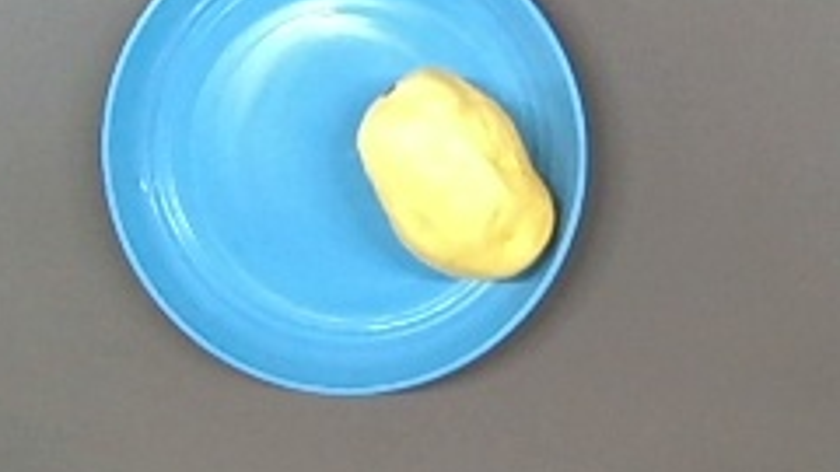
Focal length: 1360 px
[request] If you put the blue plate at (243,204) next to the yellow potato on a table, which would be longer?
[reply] the blue plate
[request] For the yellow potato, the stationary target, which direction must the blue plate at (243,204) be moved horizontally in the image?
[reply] right
